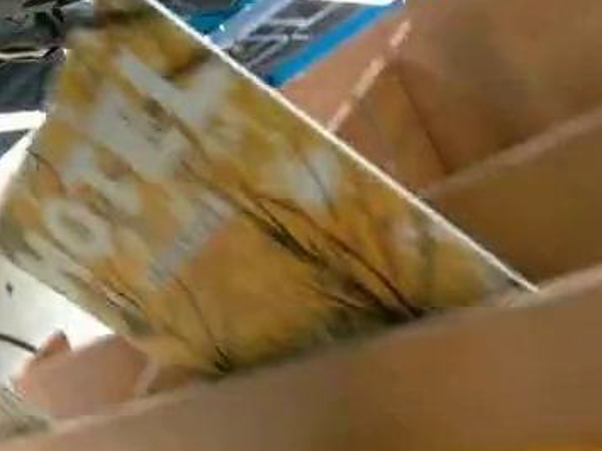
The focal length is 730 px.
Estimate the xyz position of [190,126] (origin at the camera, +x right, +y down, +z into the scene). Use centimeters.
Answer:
(-1.1, -1.0, 7.1)

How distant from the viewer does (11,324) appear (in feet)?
2.702

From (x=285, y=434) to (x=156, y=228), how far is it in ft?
0.096

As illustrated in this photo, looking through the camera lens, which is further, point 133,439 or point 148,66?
point 133,439

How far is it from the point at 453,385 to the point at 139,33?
44 millimetres

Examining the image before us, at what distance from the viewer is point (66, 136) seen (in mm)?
78

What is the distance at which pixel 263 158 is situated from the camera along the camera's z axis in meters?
0.071

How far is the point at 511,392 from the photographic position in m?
0.068

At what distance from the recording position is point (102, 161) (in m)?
0.079

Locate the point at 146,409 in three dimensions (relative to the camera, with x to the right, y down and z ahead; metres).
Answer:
(-0.022, 0.027, 0.102)

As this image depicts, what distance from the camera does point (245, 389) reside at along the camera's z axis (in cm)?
8.8

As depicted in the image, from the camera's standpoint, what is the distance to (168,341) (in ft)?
0.319

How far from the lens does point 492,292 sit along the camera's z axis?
2.80 inches

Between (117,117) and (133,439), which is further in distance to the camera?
(133,439)

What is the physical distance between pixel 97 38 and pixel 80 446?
0.076m
